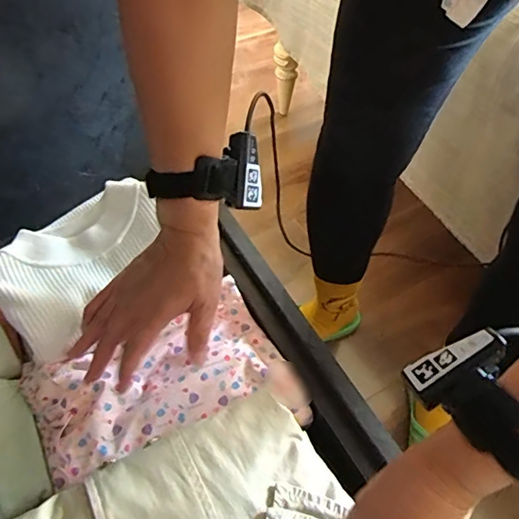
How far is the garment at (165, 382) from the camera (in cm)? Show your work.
Endpoints: (37, 429), (255, 321)
Actual size ≈ 23.2 cm
Size in the image = √((255 - 37)² + (429 - 321)²) = 243 px
Focal length ≈ 500 px
Distance from the camera = focal length × actual size / size in the image = 500 × 23.2 / 243 = 47.7 cm
